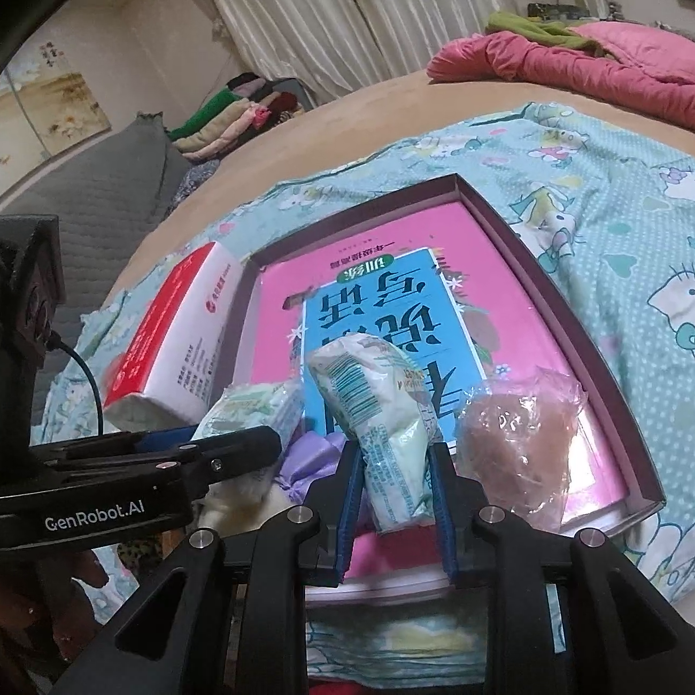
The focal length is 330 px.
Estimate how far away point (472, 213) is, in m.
0.27
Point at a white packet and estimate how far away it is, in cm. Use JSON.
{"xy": [372, 387], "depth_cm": 11.1}
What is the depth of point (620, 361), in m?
0.15
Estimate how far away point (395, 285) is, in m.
0.25
